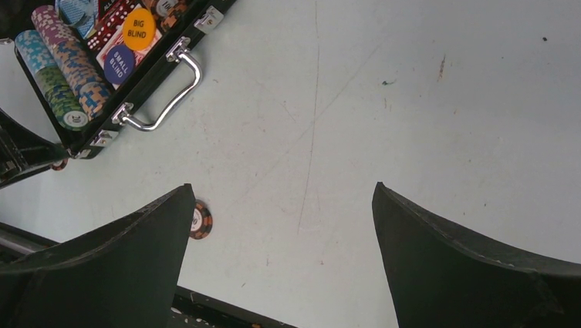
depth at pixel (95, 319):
7 centimetres
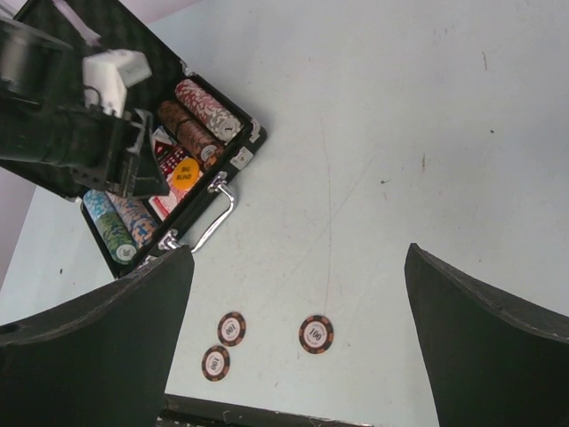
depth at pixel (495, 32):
43 centimetres
